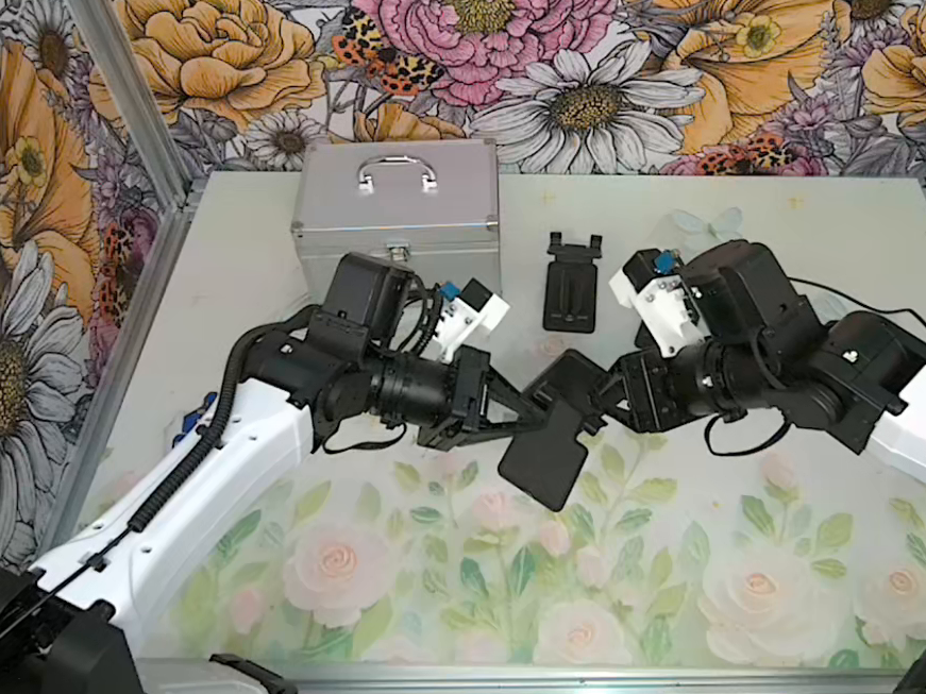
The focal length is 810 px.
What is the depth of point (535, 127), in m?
1.205
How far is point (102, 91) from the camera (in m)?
1.082
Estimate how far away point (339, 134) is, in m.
1.212
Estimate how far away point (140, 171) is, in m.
1.190
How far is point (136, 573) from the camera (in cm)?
44.0
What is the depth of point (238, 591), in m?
0.853
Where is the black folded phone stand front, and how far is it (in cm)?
(571, 282), 102.9 cm
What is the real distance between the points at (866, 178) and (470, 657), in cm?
92.9
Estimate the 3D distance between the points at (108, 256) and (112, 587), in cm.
77.0
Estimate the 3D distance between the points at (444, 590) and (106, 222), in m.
0.666
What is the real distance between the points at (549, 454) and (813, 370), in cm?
28.6
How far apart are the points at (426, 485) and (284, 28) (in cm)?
61.5
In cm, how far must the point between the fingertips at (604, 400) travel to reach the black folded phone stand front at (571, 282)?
30.3
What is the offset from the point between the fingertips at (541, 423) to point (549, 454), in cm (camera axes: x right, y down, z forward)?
0.7, 2.8, 0.1
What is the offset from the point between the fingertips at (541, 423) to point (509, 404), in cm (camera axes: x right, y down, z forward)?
-2.9, -1.8, -0.7
